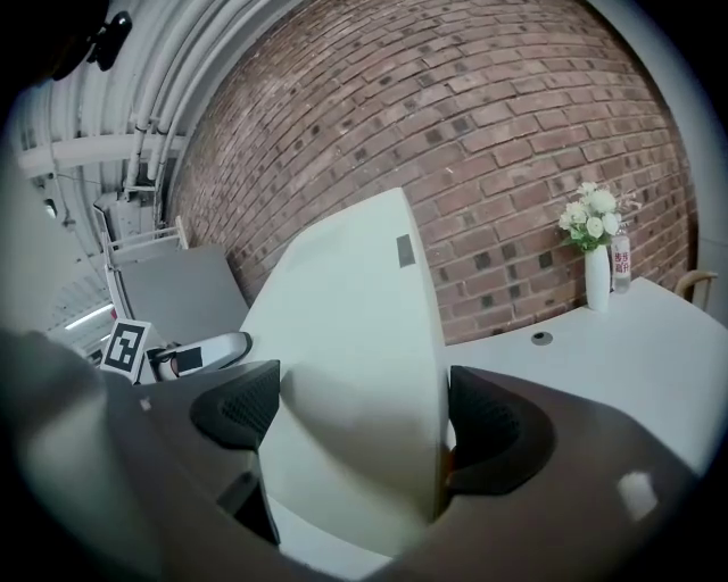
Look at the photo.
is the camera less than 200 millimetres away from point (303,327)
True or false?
true
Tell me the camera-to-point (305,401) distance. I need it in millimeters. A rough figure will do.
79 millimetres
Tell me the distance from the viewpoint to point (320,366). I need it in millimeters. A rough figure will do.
90 millimetres
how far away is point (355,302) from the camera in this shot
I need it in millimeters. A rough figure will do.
104 millimetres
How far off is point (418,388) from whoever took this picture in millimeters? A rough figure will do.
63 millimetres
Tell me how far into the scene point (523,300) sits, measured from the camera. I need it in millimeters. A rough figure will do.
389 millimetres
